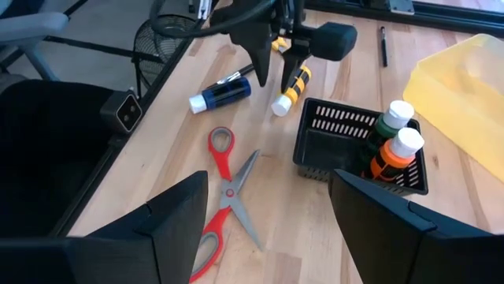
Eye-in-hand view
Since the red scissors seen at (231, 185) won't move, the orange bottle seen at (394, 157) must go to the left in the image to meet it.
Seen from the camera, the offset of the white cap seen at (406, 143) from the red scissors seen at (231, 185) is 7.3 inches right, 2.2 inches up and 2.9 inches back.
